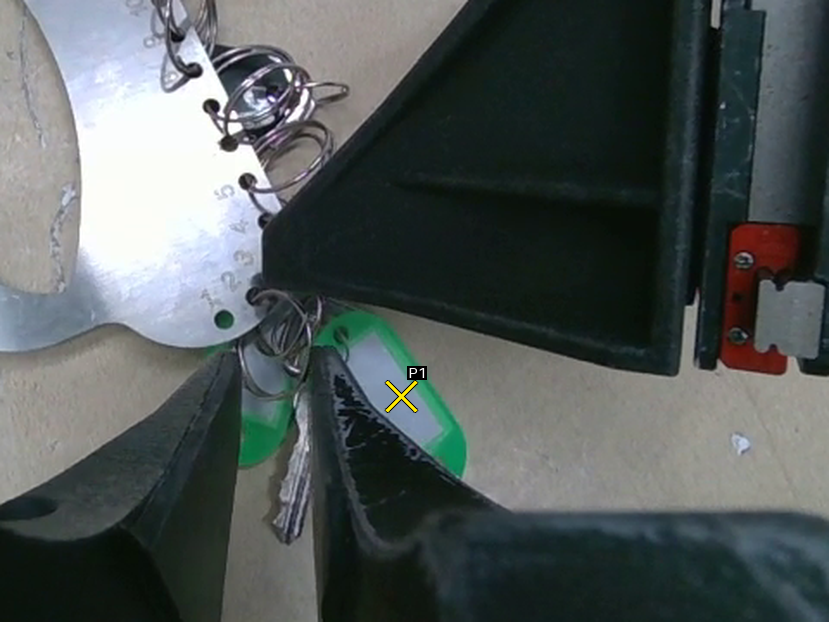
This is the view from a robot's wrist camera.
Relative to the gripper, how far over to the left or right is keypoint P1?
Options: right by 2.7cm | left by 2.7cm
right by 2.7cm
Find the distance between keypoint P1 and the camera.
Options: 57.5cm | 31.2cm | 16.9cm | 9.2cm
16.9cm
